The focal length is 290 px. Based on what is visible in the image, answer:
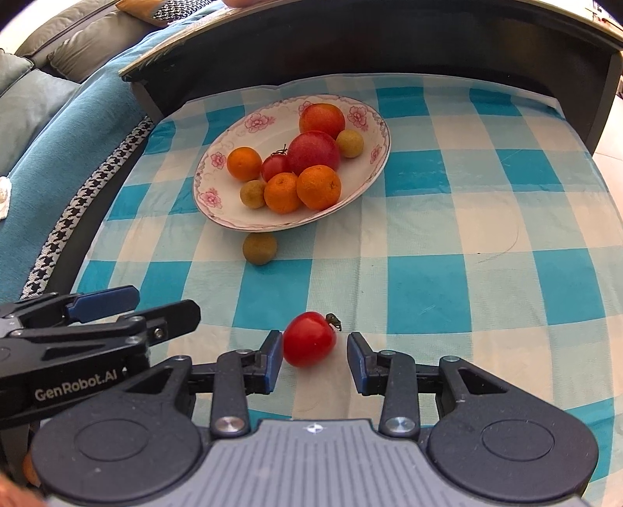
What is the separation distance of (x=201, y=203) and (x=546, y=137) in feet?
1.159

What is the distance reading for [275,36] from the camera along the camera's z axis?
23.8 centimetres

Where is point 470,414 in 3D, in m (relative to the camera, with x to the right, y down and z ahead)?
(0.037, 0.034, 0.055)

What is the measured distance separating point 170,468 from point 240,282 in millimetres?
191

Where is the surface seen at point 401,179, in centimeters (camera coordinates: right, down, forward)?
(7.6, -8.0, 23.4)

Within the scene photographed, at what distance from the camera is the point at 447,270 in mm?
186

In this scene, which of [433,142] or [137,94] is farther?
[137,94]

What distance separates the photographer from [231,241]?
0.249 meters

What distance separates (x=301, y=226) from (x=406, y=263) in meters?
0.091

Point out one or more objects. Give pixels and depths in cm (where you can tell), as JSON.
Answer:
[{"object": "red tomato", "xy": [309, 339], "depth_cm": 14.5}, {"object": "white floral-rimmed ceramic plate", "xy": [369, 171]}, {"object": "round yellow-green fruit", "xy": [259, 248], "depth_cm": 21.8}]

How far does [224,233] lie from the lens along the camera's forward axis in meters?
0.256

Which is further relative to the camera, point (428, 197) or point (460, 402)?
point (428, 197)

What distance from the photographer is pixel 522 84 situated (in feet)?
0.723

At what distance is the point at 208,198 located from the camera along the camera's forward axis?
0.245m

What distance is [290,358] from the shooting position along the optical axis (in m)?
0.150

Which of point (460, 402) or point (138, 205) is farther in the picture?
point (138, 205)

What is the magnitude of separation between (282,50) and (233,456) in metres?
0.355

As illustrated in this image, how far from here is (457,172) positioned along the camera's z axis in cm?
22.1
